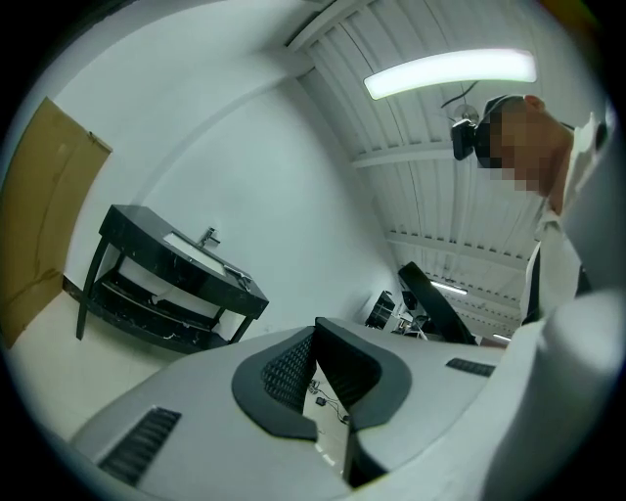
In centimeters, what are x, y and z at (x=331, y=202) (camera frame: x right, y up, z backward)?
(20.9, 56.5, -172.0)

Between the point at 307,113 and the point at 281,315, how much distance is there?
2272 millimetres

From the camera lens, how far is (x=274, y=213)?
51.56 inches

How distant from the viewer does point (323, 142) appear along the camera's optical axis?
146.8 cm

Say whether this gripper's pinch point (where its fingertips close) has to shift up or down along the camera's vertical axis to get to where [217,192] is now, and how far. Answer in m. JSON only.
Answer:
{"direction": "up", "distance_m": 0.486}

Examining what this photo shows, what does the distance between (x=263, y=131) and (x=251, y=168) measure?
36.9 centimetres

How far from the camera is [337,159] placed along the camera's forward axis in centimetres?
165.5

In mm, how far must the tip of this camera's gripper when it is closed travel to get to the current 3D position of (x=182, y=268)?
761

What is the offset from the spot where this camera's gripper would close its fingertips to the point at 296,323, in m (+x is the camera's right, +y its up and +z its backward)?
(-0.224, -0.902, -1.658)

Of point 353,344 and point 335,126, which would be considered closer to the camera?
point 353,344

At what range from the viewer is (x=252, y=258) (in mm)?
1263

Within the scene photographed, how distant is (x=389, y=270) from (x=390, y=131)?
301.4 centimetres

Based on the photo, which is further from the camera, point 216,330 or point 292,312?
point 292,312

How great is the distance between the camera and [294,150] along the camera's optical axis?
128.6 centimetres

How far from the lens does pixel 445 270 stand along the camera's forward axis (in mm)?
2744

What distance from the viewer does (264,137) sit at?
42.39 inches

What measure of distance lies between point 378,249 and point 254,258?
231.9 cm

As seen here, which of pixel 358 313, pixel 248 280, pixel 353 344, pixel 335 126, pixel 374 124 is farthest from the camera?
pixel 358 313

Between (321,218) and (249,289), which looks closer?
(249,289)

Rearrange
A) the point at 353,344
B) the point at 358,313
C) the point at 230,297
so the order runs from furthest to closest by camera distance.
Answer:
1. the point at 358,313
2. the point at 230,297
3. the point at 353,344

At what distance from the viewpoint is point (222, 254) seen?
1.09 m

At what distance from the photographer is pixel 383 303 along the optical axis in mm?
2630

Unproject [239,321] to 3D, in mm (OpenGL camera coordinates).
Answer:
(-734, -715, -1280)

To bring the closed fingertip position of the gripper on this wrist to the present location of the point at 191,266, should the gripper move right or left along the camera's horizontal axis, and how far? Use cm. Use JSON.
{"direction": "left", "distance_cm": 58.5}

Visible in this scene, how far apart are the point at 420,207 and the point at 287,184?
2.00 metres

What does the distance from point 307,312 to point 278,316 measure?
436 mm

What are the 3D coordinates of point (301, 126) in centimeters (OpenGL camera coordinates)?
(-12.3, 126.0, -126.2)
